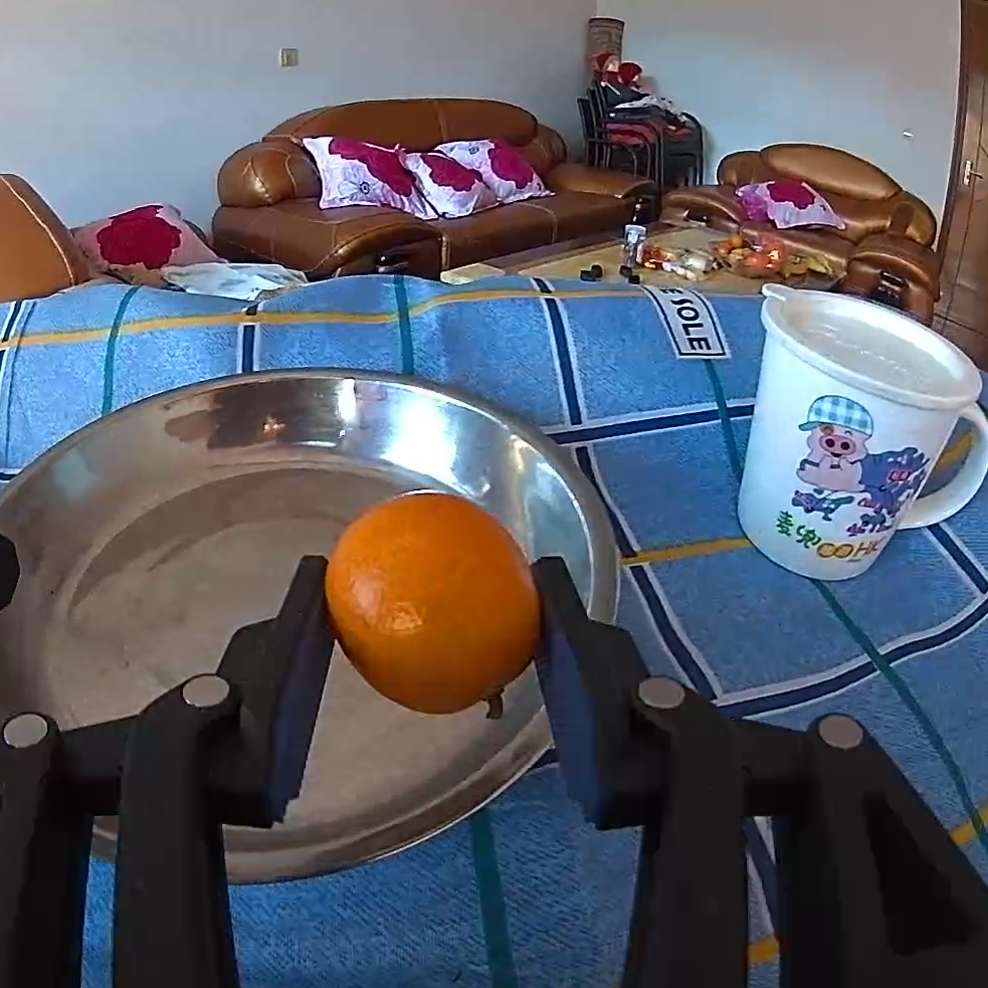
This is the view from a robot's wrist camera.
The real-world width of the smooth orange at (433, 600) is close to 3.4 centimeters.
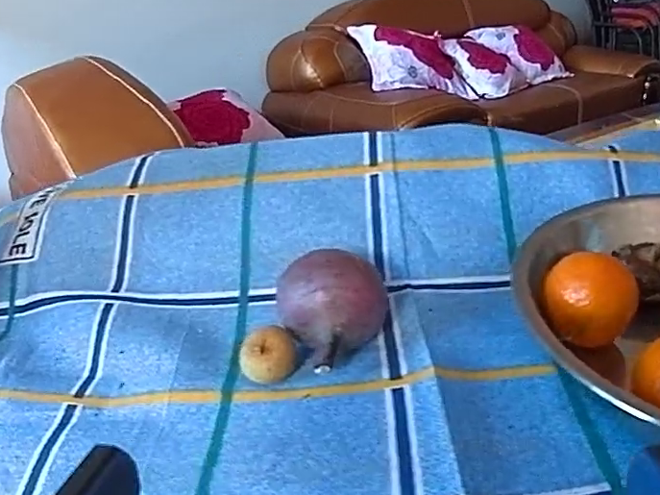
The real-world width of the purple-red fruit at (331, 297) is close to 5.0 centimeters.
